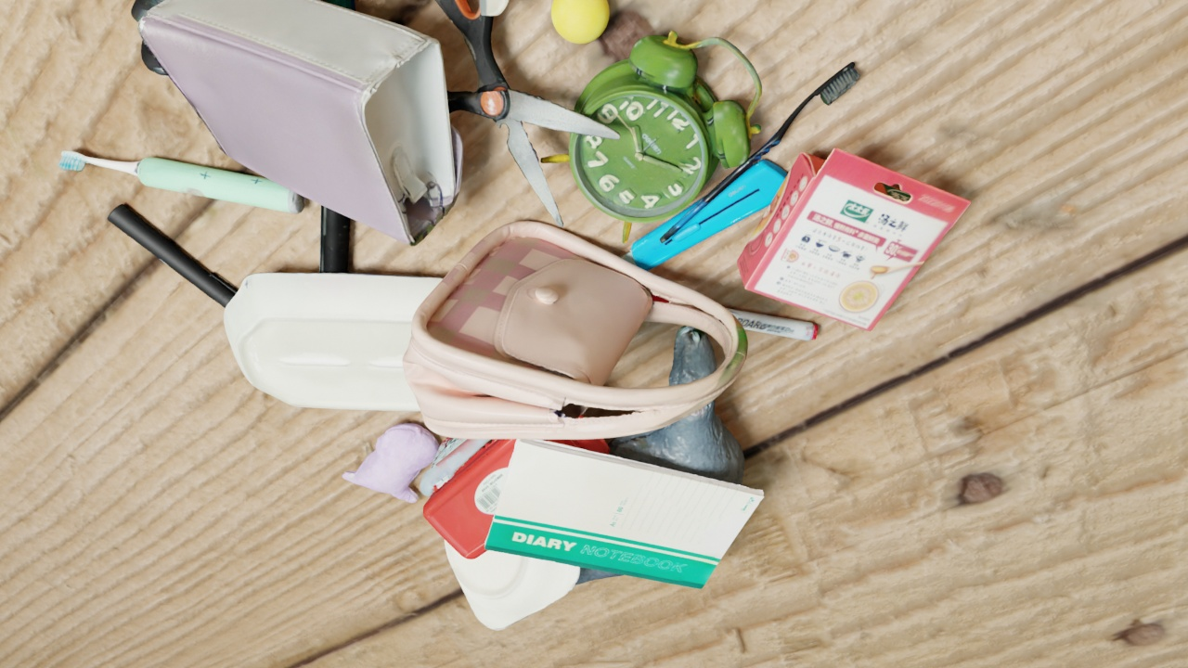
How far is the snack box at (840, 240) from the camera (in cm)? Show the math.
Opposite edges: (739, 271), (968, 202)
Physical size ≈ 17.7 cm
Size in pixels = sqrt((968 - 739)^2 + (271 - 202)^2) = 239 px
Focal length ≈ 850 px
Depth = focal length * physical size / size in pixels = 850 * 17.7 / 239 = 62.9 cm
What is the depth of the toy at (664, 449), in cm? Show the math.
Opposite edges: (715, 356), (577, 582)
Physical size ≈ 24.4 cm
Size in pixels = sqrt((715 - 577)^2 + (582 - 356)^2) = 265 px
Depth = focal length * physical size / size in pixels = 850 * 24.4 / 265 = 78.3 cm
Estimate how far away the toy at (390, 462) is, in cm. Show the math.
Opposite edges: (410, 422), (381, 492)
Physical size ≈ 7.9 cm
Size in pixels = sqrt((410 - 381)^2 + (492 - 422)^2) = 76 px
Depth = focal length * physical size / size in pixels = 850 * 7.9 / 76 = 88.4 cm
